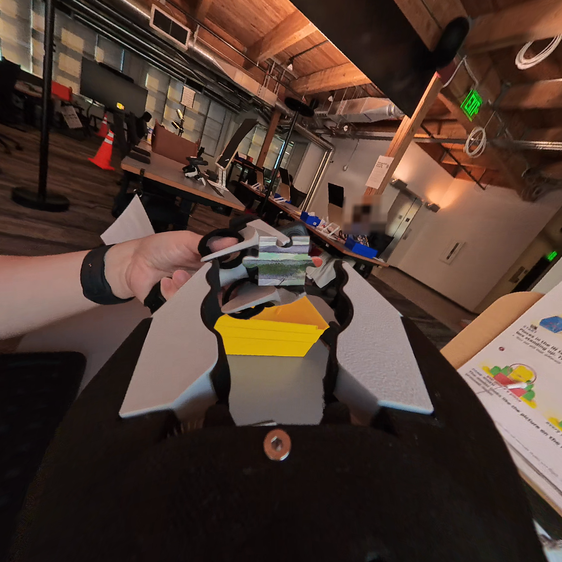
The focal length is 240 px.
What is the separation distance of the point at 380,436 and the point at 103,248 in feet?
0.938

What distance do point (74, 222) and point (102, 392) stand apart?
2803mm

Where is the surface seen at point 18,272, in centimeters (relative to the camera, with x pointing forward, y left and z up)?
(23.6, 26.3, 0.8)

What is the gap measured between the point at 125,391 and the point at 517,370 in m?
0.510

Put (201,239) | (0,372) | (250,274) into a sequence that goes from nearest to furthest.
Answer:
(201,239), (250,274), (0,372)

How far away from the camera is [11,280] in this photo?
0.233 meters

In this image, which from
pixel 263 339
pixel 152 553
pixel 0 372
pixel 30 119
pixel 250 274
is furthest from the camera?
pixel 30 119

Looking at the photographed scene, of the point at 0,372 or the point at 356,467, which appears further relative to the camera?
the point at 0,372

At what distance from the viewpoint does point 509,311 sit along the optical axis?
0.399 metres

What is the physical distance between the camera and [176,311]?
0.092 metres

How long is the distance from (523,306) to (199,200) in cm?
162.9

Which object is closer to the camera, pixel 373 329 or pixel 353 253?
pixel 373 329

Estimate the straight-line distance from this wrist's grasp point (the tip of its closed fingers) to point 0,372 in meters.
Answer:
0.360

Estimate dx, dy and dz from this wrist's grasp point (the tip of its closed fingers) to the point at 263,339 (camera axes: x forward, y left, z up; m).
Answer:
(0.316, 0.033, -0.129)

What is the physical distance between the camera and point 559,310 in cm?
35.6

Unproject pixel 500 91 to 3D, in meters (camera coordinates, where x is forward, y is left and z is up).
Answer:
(3.421, -3.188, 2.750)

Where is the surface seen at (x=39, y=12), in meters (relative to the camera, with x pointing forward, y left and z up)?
(4.721, 4.833, 5.378)

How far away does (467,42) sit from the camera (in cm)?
270.4

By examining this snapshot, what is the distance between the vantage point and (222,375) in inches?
2.93

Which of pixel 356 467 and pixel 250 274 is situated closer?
pixel 356 467

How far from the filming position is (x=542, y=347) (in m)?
0.352

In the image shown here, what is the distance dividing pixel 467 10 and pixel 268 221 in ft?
11.104

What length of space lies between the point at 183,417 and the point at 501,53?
191.89 inches

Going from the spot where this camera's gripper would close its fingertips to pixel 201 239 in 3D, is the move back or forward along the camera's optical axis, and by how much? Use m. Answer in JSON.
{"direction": "forward", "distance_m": 0.036}

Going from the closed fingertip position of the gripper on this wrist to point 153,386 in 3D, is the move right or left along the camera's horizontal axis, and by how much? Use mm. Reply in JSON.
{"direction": "left", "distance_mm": 34}

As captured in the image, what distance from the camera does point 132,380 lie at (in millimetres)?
67

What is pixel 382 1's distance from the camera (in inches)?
89.41
